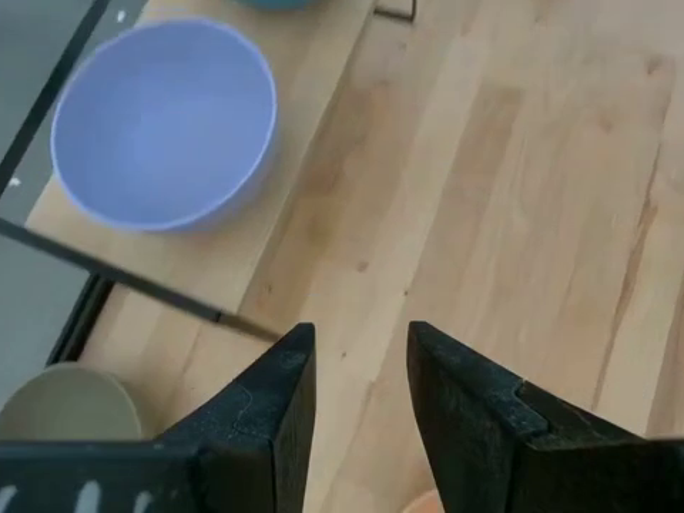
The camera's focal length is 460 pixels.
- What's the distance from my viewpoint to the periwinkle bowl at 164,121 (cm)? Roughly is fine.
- 34 centimetres
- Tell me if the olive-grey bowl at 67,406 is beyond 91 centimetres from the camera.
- no
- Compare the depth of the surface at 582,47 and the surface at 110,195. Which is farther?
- the surface at 582,47
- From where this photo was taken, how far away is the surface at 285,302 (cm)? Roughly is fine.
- 47 centimetres
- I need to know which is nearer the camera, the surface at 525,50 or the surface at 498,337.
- the surface at 498,337
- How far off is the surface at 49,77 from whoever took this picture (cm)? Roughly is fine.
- 163 centimetres
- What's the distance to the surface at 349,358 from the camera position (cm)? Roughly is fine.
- 45 centimetres
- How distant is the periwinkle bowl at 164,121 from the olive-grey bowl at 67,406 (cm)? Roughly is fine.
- 29 centimetres
